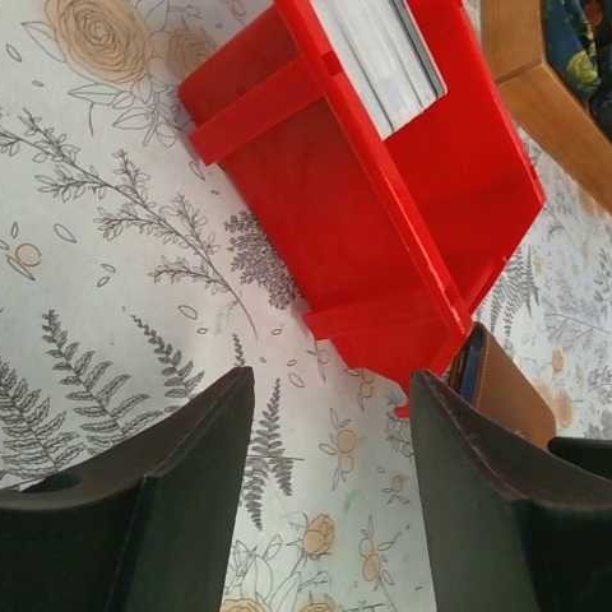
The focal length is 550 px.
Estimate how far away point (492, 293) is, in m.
0.39
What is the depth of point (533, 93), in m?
0.43
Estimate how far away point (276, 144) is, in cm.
20.6
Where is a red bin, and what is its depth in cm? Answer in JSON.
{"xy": [372, 191], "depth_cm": 19.3}
